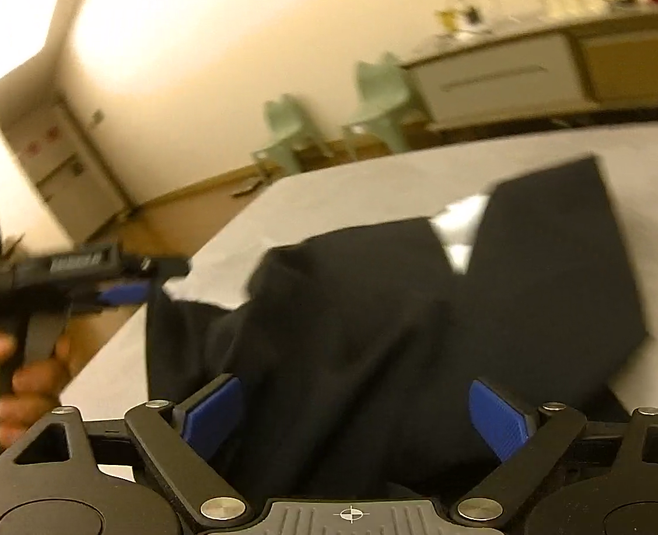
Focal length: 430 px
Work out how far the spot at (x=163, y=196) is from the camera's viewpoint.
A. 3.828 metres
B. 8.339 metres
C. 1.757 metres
A
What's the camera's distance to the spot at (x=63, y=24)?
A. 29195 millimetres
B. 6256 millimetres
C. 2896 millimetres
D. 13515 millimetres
C
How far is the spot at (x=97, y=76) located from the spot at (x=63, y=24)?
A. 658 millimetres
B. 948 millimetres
A
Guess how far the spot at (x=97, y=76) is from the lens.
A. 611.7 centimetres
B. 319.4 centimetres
B
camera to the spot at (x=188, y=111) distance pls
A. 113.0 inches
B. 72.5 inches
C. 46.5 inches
A
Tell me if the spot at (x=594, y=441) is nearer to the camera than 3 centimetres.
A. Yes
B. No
B
